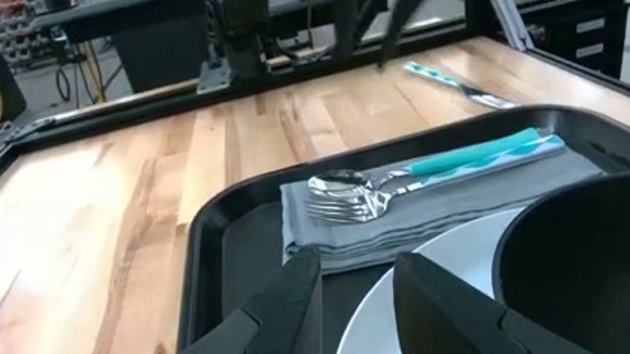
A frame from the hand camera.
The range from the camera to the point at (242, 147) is 21.3 inches.
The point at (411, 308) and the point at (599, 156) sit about 14.2 inches from each other.
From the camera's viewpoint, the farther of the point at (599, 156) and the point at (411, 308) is the point at (599, 156).
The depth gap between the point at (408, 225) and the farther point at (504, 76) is 8.3 inches.
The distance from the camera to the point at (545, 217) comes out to 8.1 inches.
